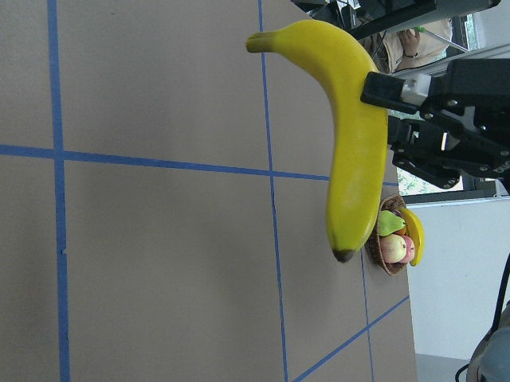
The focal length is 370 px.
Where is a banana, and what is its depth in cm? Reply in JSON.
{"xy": [323, 49], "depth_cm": 31.5}
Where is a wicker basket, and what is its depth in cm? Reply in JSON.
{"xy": [394, 203], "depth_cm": 116.8}
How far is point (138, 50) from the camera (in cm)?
48.8
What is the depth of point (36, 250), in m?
0.366
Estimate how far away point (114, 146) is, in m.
0.447
